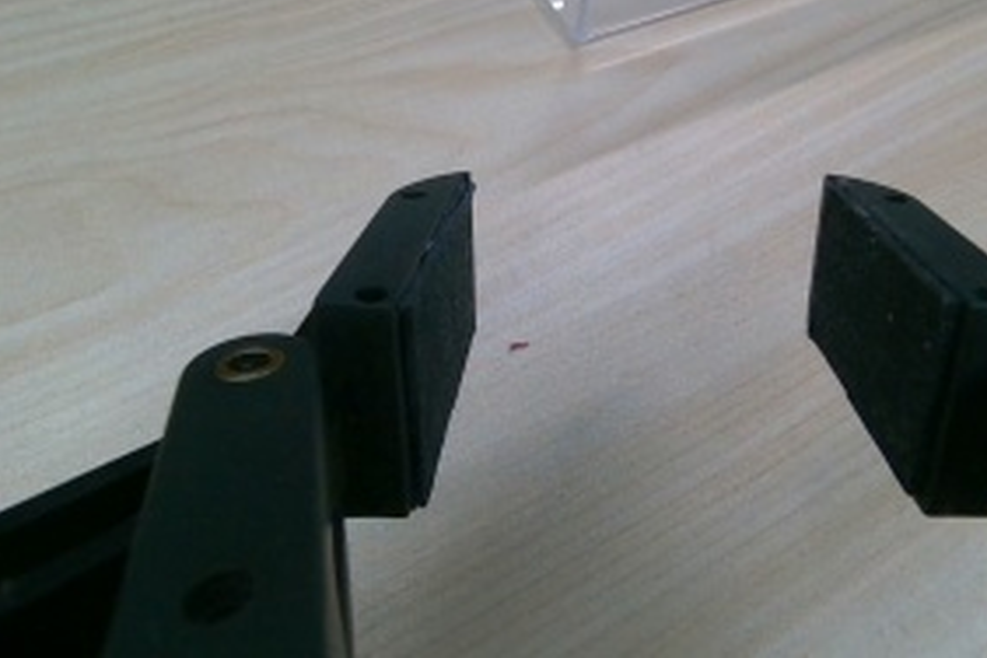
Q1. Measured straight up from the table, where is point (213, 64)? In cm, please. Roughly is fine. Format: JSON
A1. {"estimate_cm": 0}

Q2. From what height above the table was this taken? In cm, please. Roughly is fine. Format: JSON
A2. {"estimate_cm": 13}

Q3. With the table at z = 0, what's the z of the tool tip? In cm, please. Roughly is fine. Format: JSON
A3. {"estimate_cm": 4}

